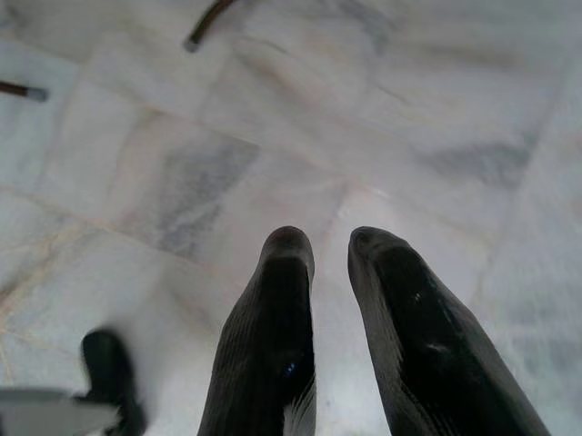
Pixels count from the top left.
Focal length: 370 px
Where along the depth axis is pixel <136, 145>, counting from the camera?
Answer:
Its depth is about 739 mm.
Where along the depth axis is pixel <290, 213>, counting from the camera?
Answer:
Its depth is about 676 mm.
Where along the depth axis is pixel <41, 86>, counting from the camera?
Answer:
Its depth is about 836 mm.
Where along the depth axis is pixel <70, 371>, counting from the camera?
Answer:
Its depth is about 650 mm.
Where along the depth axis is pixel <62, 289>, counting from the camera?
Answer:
Its depth is about 678 mm.
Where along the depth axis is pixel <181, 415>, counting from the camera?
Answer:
Its depth is about 623 mm.
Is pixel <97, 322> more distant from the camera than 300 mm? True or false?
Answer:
true
